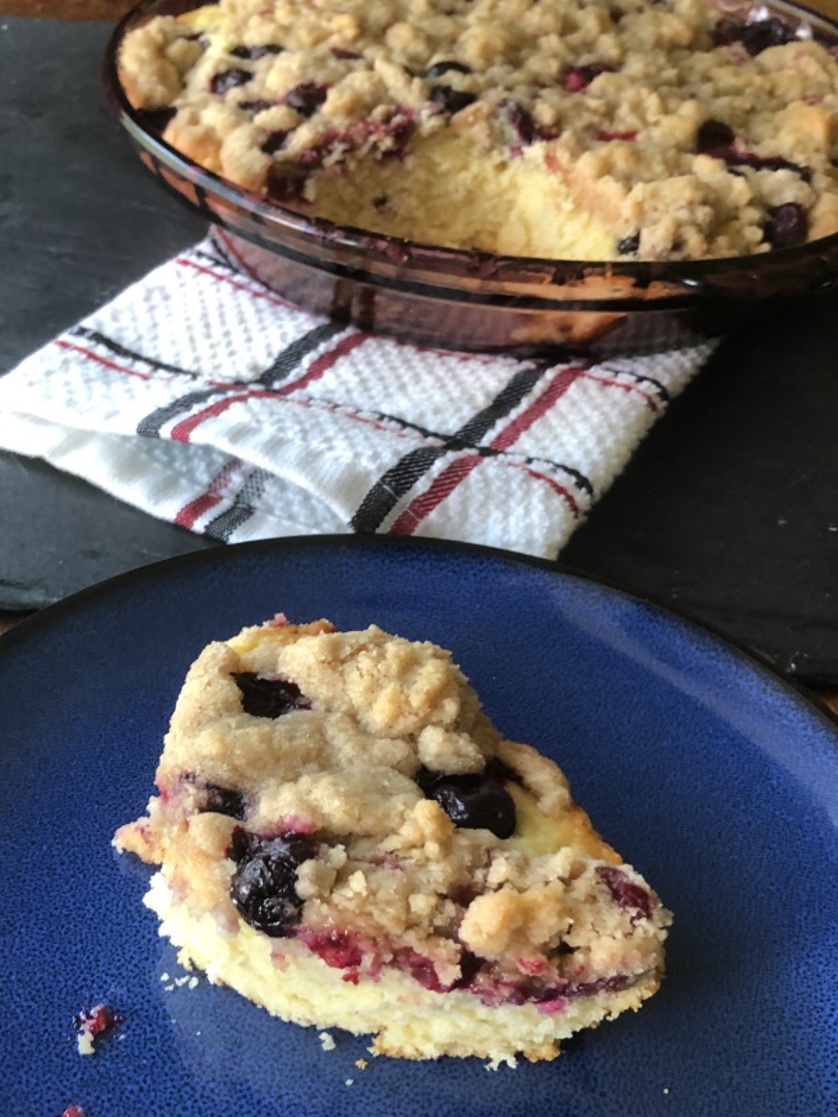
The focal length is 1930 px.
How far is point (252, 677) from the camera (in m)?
0.368
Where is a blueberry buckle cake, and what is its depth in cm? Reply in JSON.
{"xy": [383, 855], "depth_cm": 33.7}
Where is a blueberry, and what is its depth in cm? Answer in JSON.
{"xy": [268, 880], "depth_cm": 33.0}
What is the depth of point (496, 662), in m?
0.403
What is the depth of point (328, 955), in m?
0.331
